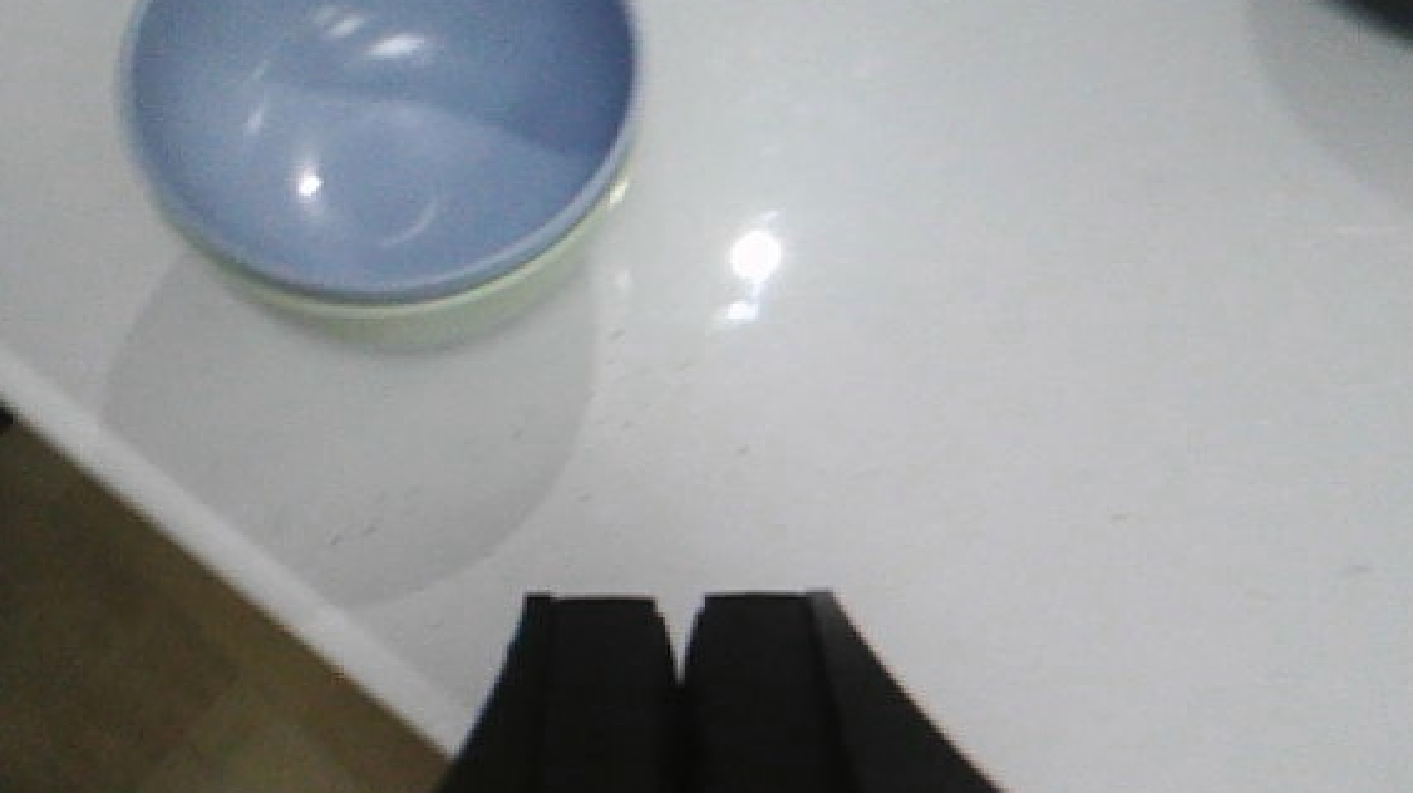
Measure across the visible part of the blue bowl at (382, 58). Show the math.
True size ≈ 13.2 cm
Edges: (125, 62), (633, 101)
Size in the image = √((633 - 125)² + (101 - 62)²) = 509 px
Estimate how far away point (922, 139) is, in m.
0.42
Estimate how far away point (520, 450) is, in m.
0.36
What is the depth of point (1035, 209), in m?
0.41
